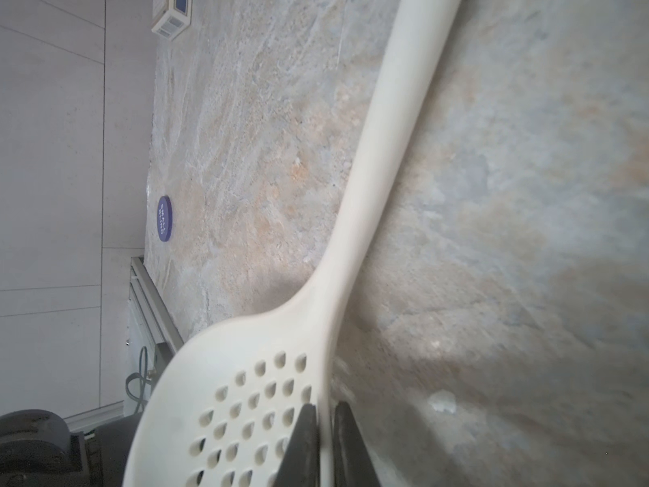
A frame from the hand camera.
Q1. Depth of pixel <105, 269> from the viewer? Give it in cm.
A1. 45.2 cm

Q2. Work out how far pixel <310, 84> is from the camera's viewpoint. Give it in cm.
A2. 13.6 cm

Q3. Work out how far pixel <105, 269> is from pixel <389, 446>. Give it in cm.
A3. 52.5 cm

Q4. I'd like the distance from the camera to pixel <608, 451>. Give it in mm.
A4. 59 mm

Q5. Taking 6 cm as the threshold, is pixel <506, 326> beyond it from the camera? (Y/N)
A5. Y

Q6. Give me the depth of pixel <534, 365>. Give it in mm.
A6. 69 mm

